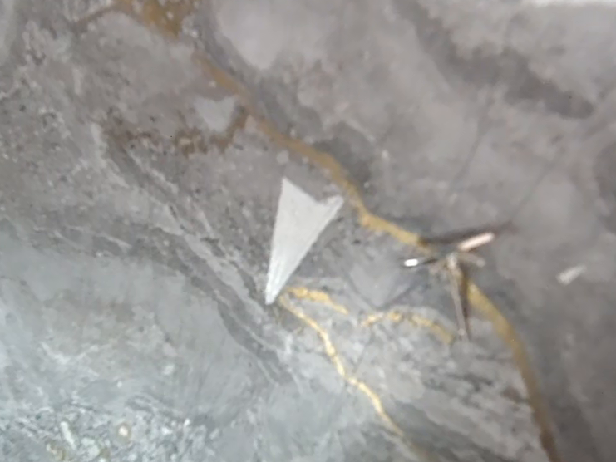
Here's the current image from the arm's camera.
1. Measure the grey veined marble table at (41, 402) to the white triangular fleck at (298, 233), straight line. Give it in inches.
Approximately 3.1 in.
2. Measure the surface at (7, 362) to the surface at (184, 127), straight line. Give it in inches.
Approximately 2.9 in.
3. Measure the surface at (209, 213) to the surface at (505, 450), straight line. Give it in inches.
Approximately 2.2 in.
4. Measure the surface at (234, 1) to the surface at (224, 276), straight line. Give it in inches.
Approximately 1.6 in.
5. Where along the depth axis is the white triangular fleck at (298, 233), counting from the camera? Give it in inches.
Estimated at 3.4 in.
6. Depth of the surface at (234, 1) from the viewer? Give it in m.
Looks like 0.085 m.
